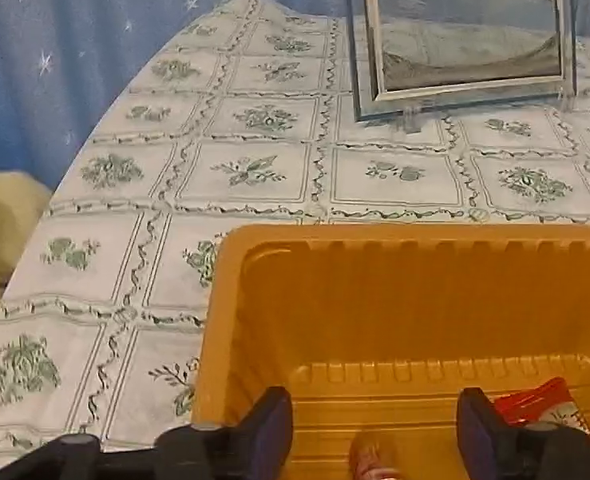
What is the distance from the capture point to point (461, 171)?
1.334ft

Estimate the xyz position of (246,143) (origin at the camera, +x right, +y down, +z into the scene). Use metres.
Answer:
(-0.037, -0.072, 0.440)

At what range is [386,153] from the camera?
43.1 centimetres

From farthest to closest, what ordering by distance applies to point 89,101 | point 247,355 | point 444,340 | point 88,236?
point 89,101 → point 88,236 → point 444,340 → point 247,355

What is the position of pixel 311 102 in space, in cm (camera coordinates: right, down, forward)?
(1.3, -11.6, 49.5)

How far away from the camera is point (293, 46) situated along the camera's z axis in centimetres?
59.4

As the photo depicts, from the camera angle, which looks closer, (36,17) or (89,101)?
(36,17)

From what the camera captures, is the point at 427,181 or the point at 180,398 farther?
the point at 427,181

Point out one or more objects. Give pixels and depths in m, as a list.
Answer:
- orange tray (442, 309): 0.271 m

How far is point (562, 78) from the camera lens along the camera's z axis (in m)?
0.485

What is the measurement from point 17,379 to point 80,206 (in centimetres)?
14.4

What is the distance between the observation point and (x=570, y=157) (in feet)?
1.397

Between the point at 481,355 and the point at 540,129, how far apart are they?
25.9 cm

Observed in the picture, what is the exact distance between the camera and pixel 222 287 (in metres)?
0.239

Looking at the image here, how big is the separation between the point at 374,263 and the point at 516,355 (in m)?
0.092

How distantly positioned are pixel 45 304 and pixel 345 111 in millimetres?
282

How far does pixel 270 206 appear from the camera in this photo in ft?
1.247

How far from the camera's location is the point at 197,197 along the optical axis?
39.1 cm
